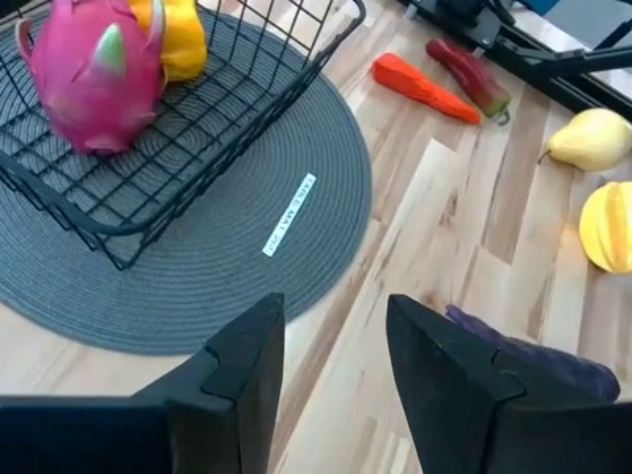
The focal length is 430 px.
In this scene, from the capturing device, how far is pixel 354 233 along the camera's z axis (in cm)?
39.1

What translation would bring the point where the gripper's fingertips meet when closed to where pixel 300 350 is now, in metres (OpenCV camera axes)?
(-0.019, 0.068, 0.220)

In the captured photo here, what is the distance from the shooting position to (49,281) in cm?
29.3

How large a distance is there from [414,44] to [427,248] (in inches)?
11.54

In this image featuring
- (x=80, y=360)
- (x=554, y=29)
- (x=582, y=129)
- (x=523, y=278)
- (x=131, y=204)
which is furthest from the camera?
(x=554, y=29)

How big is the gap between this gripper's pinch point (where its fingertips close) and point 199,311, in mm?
230

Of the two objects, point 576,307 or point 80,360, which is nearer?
point 80,360

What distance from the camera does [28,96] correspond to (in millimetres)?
349

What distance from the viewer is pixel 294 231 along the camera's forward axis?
372mm

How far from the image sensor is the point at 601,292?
1.493ft

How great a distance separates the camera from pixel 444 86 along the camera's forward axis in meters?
0.530

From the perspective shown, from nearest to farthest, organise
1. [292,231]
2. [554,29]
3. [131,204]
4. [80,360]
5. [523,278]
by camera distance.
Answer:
[80,360] → [131,204] → [292,231] → [523,278] → [554,29]

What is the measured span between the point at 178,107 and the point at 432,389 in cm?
37.6

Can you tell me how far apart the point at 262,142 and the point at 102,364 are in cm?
23.2

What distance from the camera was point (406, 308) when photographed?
3.77 inches

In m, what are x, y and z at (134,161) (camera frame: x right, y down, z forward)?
(-0.152, -0.063, 0.353)

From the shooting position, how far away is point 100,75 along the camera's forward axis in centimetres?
28.1

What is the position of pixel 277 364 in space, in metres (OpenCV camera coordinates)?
(-0.008, 0.027, 0.091)

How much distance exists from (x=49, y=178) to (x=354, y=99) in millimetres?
309

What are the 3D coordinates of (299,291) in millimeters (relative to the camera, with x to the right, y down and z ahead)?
(-14, 45, 349)

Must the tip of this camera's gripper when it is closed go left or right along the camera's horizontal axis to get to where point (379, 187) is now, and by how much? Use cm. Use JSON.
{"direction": "right", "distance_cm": 5.6}

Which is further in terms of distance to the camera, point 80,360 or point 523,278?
point 523,278

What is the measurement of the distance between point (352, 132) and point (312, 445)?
11.71 inches

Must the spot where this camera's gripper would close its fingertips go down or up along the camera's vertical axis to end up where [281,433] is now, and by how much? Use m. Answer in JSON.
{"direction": "down", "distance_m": 0.119}

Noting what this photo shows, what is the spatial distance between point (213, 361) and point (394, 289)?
324 mm

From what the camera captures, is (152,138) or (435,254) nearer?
(152,138)

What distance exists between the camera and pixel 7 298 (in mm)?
281
